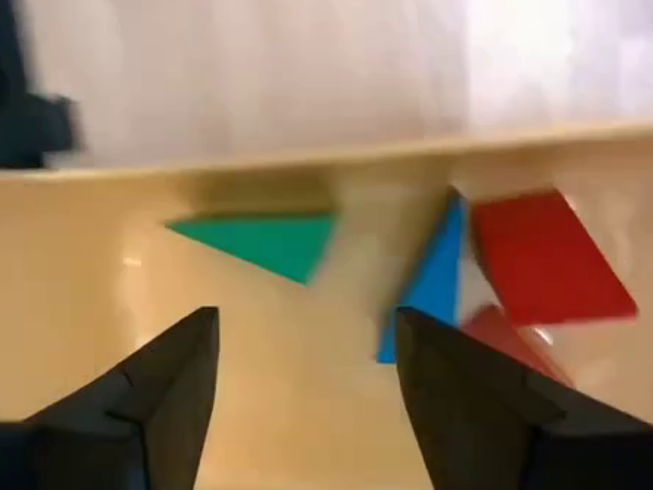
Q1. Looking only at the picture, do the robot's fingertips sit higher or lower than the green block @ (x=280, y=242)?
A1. Lower

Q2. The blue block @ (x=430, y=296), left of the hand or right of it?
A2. Right

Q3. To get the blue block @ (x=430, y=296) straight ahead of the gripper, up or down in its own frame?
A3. Down

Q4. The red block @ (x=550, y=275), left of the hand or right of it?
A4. Right

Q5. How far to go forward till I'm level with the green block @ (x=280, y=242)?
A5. ~6.8 centimeters

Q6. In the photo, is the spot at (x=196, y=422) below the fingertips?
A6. Yes

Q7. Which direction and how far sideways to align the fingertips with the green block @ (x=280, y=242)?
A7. Left by 0.4 centimeters

